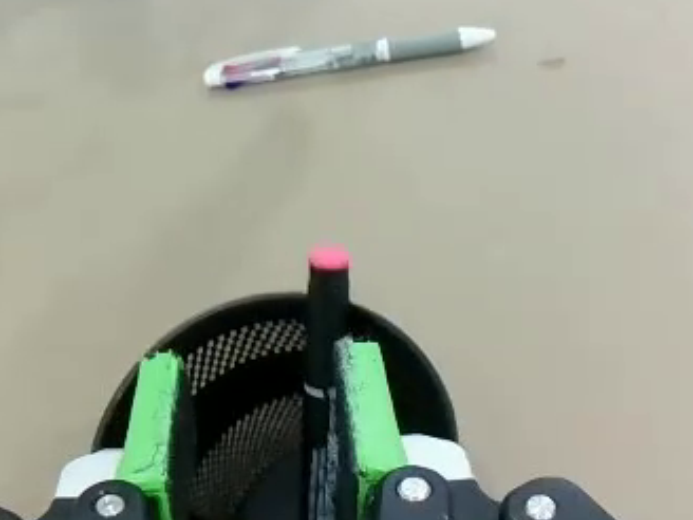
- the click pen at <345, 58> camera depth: 0.352 metres.
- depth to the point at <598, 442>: 0.242 metres.
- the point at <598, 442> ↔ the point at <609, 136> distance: 0.131 metres.
